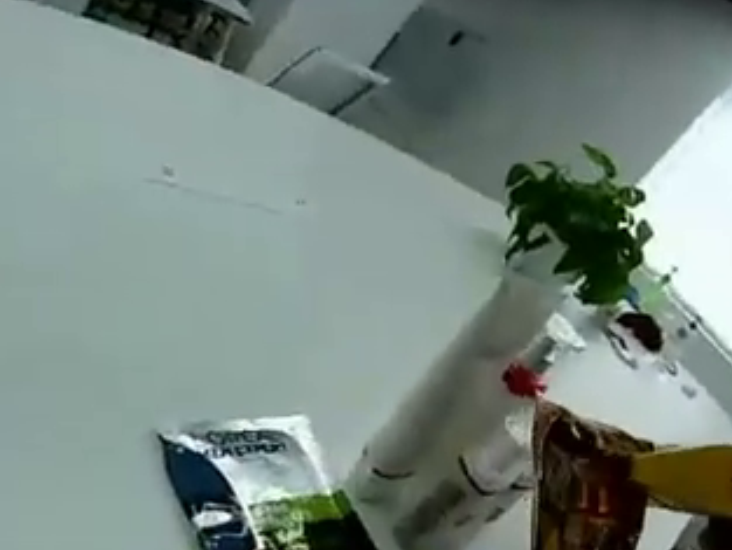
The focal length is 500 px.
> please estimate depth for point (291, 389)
37.7 cm
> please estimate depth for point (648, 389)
101.8 cm
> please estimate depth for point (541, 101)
281.5 cm
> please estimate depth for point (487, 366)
27.2 cm
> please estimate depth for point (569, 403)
66.7 cm
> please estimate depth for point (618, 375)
95.5 cm
